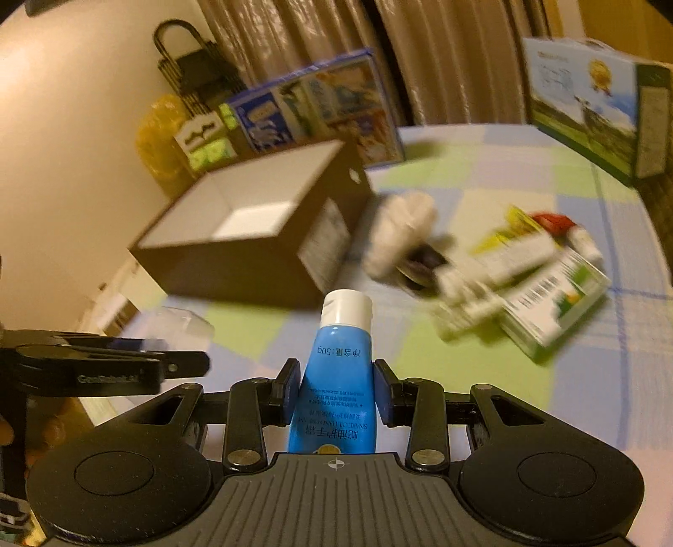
### Camera distance of point 167,526?
Approx. 1.3 inches

### What is the distance between the camera and point 310,336?
Approx. 13.5 inches

### dist point 312,448 to point 391,342?
Approx. 8.1 inches

### point 312,448 further from lens than point 391,342
Return a boolean.
False

### From where the camera is, is point 147,177 the more distant one compared to point 227,137? Return a boolean.
True

